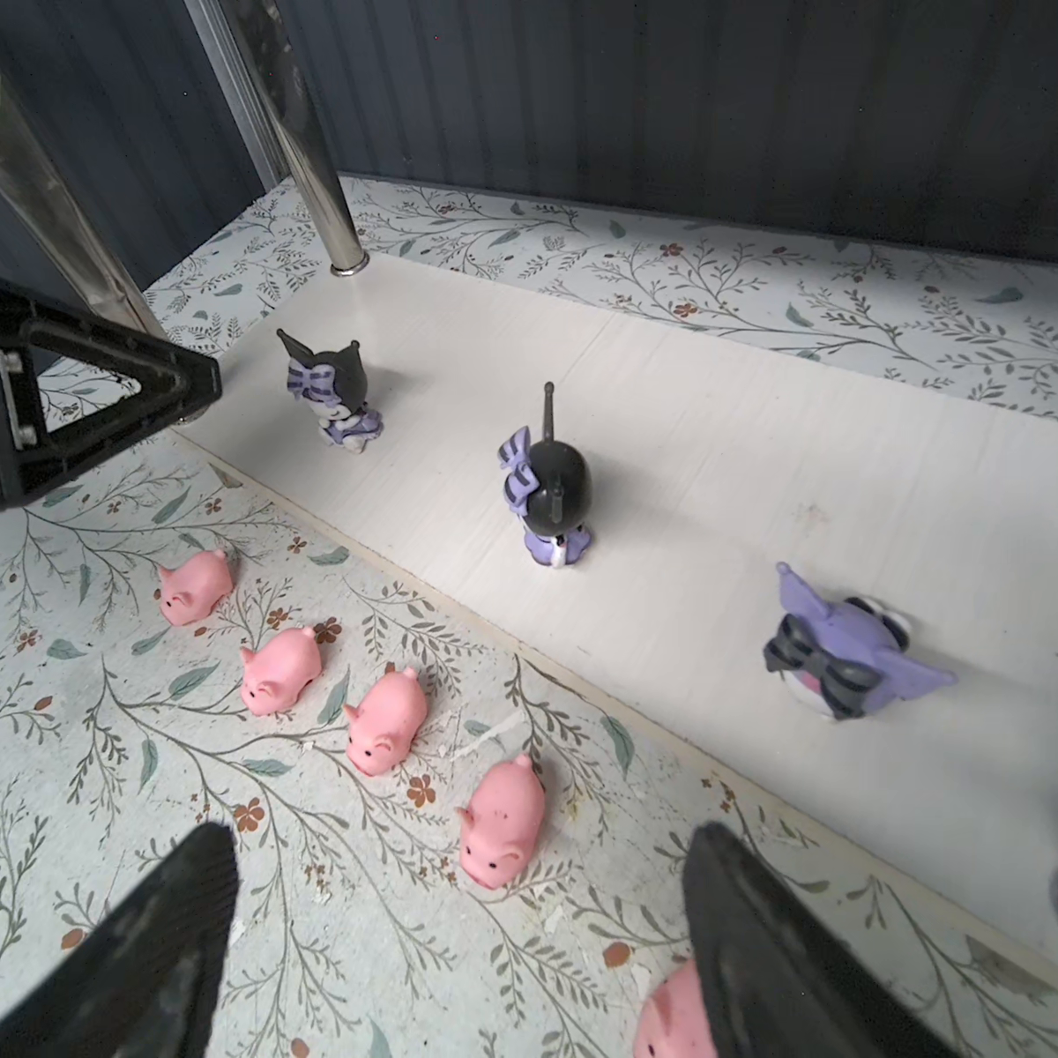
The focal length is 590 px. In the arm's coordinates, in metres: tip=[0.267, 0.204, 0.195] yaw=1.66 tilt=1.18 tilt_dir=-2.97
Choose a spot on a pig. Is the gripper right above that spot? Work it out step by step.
Pig: at (383, 725)
Where the gripper would land: (547, 971)
Offset right in the image ≈ -0.066 m
Offset up in the image ≈ 0.088 m
Image right, in the arm's axes = (cos(yaw), sin(yaw)) = (cos(1.66), sin(1.66)) = (-0.089, 0.996)
Image up, in the arm's axes = (-sin(yaw), cos(yaw)) = (-0.996, -0.089)
Move = offset right × image right + offset up × image up = -0.066 × (-0.089, 0.996) + 0.088 × (-0.996, -0.089) = (-0.082, -0.074) m
Target = tip + move = (0.267, 0.204) + (-0.082, -0.074) = (0.185, 0.130) m
Distance to move = √((-0.082)² + (-0.074)²) = 0.110 m
Lined up (within 0.02 m)? 0.110 ≥ 0.02, so no
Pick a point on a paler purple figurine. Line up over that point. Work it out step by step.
Paler purple figurine: at (836, 648)
Where the gripper would land: (547, 971)
Offset right in the image ≈ 0.103 m
Offset up in the image ≈ 0.064 m
Image right, in the arm's axes = (cos(yaw), sin(yaw)) = (cos(1.66), sin(1.66)) = (-0.089, 0.996)
Image up, in the arm's axes = (-sin(yaw), cos(yaw)) = (-0.996, -0.089)
Move = offset right × image right + offset up × image up = 0.103 × (-0.089, 0.996) + 0.064 × (-0.996, -0.089) = (-0.073, 0.097) m
Target = tip + move = (0.267, 0.204) + (-0.073, 0.097) = (0.194, 0.301) m
Distance to move = √((-0.073)² + 0.097²) = 0.121 m
Lined up before moving (within 0.02 m)? 0.121 ≥ 0.02, so no
